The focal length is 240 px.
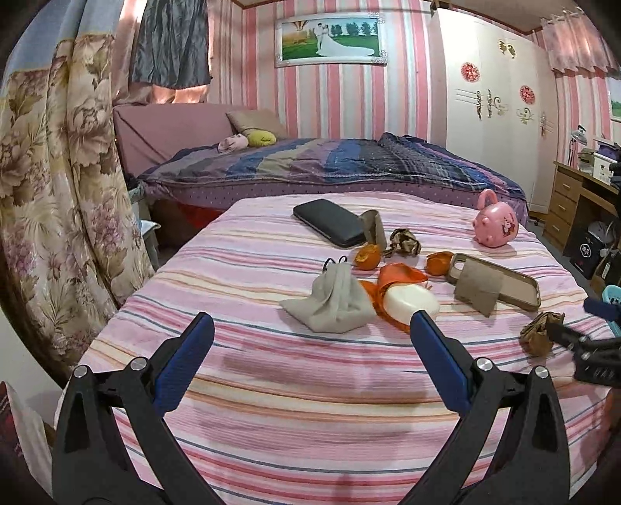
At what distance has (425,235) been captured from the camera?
1.247 feet

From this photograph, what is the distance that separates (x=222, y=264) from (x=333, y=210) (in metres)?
0.222

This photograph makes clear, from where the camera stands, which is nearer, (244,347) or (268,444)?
(268,444)

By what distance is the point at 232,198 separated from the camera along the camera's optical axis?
1061mm

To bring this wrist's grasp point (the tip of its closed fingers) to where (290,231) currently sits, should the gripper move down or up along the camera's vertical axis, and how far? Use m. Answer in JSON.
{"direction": "up", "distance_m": 0.062}

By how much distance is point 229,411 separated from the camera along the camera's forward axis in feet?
0.472

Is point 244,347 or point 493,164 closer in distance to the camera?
point 244,347

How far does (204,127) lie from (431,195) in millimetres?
1944

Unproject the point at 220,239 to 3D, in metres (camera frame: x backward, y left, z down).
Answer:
(-0.383, 0.150, -0.013)

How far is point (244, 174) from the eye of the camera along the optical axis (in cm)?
103.5

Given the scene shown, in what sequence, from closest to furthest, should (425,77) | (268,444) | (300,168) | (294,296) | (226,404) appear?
(268,444) < (226,404) < (294,296) < (300,168) < (425,77)

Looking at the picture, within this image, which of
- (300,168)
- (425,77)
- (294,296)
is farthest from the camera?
(425,77)

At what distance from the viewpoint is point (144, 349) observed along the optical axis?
183 mm

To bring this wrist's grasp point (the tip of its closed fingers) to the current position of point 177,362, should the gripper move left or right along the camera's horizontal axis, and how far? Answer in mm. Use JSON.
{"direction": "left", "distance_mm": 48}

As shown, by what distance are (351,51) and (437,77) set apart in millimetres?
1032

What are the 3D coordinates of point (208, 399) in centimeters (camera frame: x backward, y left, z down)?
(-15.1, 8.1, 12.1)

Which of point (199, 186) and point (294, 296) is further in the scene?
point (199, 186)

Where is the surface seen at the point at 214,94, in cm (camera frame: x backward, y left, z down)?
(-205.1, 102.5, -163.8)

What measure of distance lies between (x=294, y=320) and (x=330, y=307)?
0.041 meters

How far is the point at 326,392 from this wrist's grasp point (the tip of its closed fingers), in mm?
84

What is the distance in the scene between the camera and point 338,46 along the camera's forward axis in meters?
2.084

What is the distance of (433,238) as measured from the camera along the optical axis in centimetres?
37.4

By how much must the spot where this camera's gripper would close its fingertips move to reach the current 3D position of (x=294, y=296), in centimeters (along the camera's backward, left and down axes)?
(-13.6, 1.8, 2.0)

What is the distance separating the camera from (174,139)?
149.0 centimetres

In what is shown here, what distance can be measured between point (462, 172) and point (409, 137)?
6.032 ft

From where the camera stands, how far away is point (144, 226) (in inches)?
22.48

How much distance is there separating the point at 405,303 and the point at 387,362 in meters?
0.058
